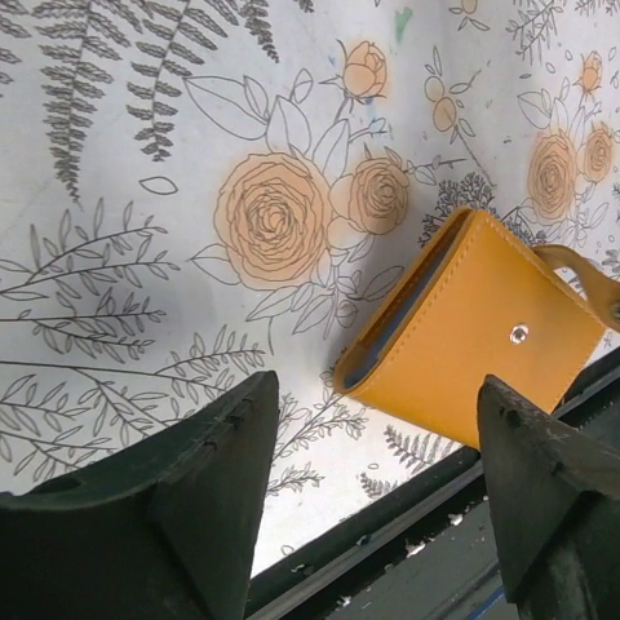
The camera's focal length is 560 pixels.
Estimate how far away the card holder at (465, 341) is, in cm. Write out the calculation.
Real size ≈ 7.4 cm
Edge pixels: (414, 423), (542, 259)
Size in the image = √((542 - 414)² + (423 - 259)²) = 208 px
Depth = focal length · real size / size in the image = 560 · 7.4 / 208 = 19.9 cm
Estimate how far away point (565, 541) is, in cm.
7.6
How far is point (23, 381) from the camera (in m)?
0.129
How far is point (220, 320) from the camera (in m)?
0.159
